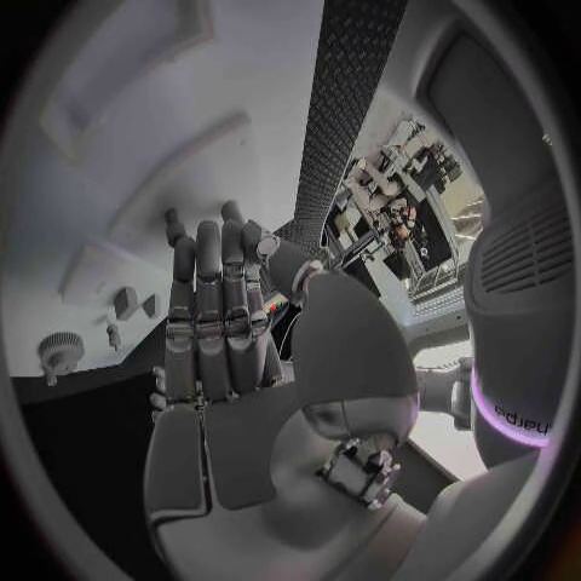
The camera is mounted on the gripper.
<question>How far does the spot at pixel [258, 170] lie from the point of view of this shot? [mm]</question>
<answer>116 mm</answer>
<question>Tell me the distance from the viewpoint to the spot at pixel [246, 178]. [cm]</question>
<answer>11.5 cm</answer>
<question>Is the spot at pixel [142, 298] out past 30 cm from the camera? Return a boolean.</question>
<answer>false</answer>
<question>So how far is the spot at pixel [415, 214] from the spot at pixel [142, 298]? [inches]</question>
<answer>125.6 in</answer>
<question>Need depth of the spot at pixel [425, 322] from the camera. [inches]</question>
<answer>107.2 in</answer>
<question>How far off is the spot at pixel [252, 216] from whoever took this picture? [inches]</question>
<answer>6.4 in</answer>
